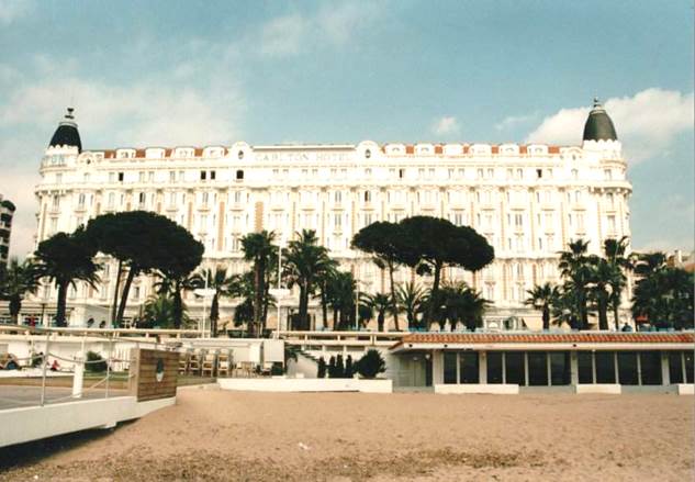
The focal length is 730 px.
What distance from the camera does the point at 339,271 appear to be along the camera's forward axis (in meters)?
79.6

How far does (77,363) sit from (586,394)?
2620cm

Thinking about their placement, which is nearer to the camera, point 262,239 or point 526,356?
point 526,356

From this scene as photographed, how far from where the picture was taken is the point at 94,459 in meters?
17.2

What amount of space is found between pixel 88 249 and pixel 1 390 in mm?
47316

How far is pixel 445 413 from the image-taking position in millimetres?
25828

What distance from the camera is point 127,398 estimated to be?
2033cm

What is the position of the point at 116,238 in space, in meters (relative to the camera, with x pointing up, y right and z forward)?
(0.19, -19.99, 62.88)

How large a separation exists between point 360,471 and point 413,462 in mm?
1567

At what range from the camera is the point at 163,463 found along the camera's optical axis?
17172mm

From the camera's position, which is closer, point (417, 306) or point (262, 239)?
point (262, 239)

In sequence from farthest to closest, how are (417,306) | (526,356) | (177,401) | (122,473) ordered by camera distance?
(417,306) → (526,356) → (177,401) → (122,473)

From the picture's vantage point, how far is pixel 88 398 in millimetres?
19047

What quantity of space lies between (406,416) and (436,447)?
541 centimetres

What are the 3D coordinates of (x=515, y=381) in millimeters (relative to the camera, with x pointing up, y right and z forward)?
(-7714, 9221, 39812)

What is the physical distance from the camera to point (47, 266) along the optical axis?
6419 centimetres

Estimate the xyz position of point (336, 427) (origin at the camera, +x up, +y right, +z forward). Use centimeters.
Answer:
(-565, -33, 2194)

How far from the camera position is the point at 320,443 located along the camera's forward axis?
19.6m

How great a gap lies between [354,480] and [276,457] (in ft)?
8.98

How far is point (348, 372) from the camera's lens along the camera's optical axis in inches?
1816

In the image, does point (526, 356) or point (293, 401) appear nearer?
point (293, 401)

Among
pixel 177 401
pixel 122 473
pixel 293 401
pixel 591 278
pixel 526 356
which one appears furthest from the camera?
pixel 591 278

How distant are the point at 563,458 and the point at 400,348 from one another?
25.4 meters
